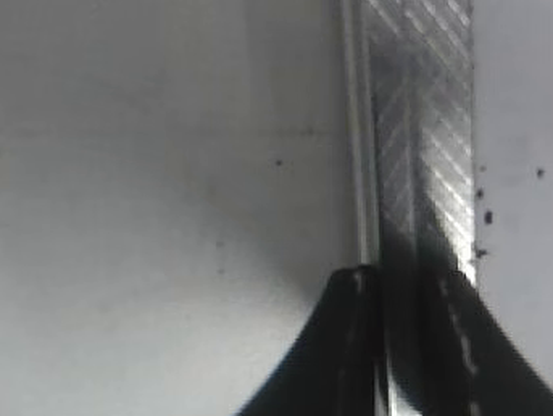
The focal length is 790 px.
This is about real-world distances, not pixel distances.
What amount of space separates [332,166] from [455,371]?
0.137ft

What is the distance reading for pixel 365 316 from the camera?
0.104 metres

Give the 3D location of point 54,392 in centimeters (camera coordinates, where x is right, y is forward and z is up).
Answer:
(-3.3, 12.9, -2.7)

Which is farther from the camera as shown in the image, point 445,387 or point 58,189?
point 58,189

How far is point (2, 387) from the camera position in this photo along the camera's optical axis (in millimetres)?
128

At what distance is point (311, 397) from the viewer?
0.282 feet

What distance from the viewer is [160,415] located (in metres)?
0.134

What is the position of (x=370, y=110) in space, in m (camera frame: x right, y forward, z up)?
(0.013, 0.109, 0.014)

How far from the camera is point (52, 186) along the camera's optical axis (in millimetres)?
117

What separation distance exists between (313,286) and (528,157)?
4.0 centimetres

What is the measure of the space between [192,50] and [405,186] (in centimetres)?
3.6

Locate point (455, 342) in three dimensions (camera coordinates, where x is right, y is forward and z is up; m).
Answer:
(0.021, 0.095, -0.016)

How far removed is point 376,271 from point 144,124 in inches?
1.58

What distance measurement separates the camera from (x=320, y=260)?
127 mm

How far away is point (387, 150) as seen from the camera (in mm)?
111

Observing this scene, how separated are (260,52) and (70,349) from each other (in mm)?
53

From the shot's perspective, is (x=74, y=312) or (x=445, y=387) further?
(x=74, y=312)

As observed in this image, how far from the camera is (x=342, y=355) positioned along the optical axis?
9.4 cm

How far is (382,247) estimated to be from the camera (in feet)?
0.379
